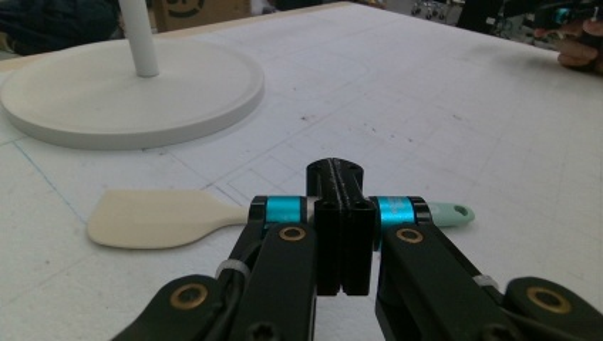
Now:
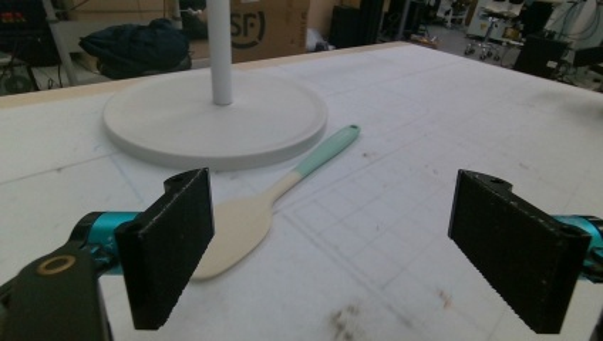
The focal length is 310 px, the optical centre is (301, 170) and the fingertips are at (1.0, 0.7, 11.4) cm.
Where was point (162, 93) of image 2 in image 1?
[76, 67]
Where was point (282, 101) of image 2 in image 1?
[215, 69]
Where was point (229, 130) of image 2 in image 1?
[155, 103]
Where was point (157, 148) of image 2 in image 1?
[69, 129]
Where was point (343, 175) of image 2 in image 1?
[280, 140]
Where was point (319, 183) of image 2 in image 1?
[255, 151]
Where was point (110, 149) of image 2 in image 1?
[13, 135]
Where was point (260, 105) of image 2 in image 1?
[191, 75]
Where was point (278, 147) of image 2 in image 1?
[209, 117]
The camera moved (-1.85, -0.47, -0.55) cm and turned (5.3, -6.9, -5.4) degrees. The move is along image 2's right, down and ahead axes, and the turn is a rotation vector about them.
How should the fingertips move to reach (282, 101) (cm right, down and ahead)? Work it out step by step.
Match in image 1: (215, 69)
Lens distortion: small
Corrected for the turn = (215, 69) rotated by (-5.3, 6.9, 5.4) degrees = (264, 96)
Parallax in x = 264 − 282 = -18 px
Pixels from centre = 264 − 301 = -37 px
Depth = (focal length × move right − pixels from centre × move ahead) ÷ parallax = (310 × (-1.85) − (-37) × (-0.55)) ÷ (-18) = (-573.5 − 20.35) ÷ (-18) = -593.85 ÷ (-18) = 33.0 cm
Right of the camera = (x − centre x) × depth ÷ focal length = (282 − 301) × 33.0 ÷ 310 = -2.0 cm
Down from the camera = (y − centre y) × depth ÷ focal length = (101 − 170) × 33.0 ÷ 310 = -7.3 cm
From the fingertips = (right, down, depth) − fingertips = (-2.0, -7.3, 33.0) − (1.0, 0.7, 11.4) = (-3.0, -8.0, 21.6) cm
Between the fingers? no
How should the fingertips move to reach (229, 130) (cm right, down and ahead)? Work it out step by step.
Match in image 1: (155, 103)
Lens distortion: small
Corrected for the turn = (155, 103) rotated by (-5.3, 6.9, 5.4) degrees = (205, 124)
Parallax in x = 205 − 229 = -24 px
Pixels from centre = 205 − 301 = -96 px
Depth = (focal length × move right − pixels from centre × move ahead) ÷ parallax = (310 × (-1.85) − (-96) × (-0.55)) ÷ (-24) = (-573.5 − 52.8) ÷ (-24) = -626.3 ÷ (-24) = 26.1 cm
Right of the camera = (x − centre x) × depth ÷ focal length = (229 − 301) × 26.1 ÷ 310 = -6.1 cm
Down from the camera = (y − centre y) × depth ÷ focal length = (130 − 170) × 26.1 ÷ 310 = -3.4 cm
From the fingertips = (right, down, depth) − fingertips = (-6.1, -3.4, 26.1) − (1.0, 0.7, 11.4) = (-7.1, -4.1, 14.7) cm
Between the fingers? no
